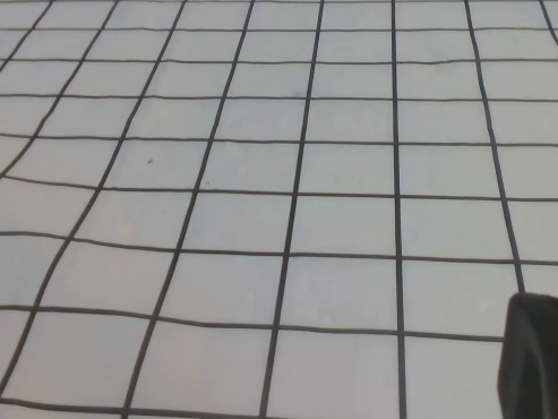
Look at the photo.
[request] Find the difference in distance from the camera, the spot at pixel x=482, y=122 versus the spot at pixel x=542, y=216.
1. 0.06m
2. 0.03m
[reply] 1. 0.06m
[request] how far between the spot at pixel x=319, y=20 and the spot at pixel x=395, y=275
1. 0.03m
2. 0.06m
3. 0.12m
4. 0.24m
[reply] 4. 0.24m
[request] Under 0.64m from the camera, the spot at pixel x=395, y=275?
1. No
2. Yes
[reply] 2. Yes
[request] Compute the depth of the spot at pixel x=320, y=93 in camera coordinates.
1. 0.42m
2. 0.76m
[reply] 1. 0.42m
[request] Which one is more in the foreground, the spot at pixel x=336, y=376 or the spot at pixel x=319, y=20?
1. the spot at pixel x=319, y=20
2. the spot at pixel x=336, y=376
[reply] 2. the spot at pixel x=336, y=376
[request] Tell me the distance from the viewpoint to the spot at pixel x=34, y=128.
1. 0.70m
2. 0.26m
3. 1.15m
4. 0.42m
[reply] 4. 0.42m
